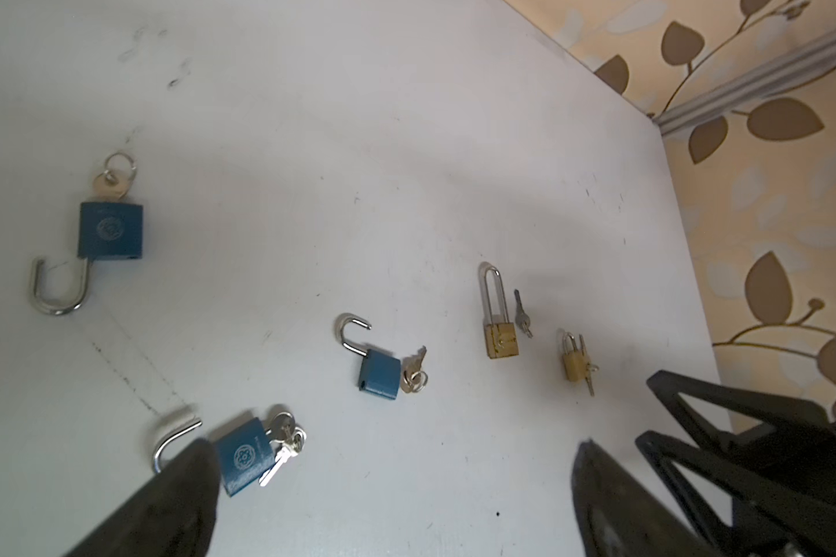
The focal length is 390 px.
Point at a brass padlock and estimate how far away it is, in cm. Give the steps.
Location: (500, 333)
Opposite edges: (490, 264), (503, 357)
Size in pixels = √((503 - 490)² + (357 - 264)²) = 94 px
Actual size ≈ 7.7 cm
Distance from the camera = focal length · actual size / size in pixels = 390 · 7.7 / 94 = 31.9 cm
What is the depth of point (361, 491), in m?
0.23
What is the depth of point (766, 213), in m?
0.66
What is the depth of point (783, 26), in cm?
58.7
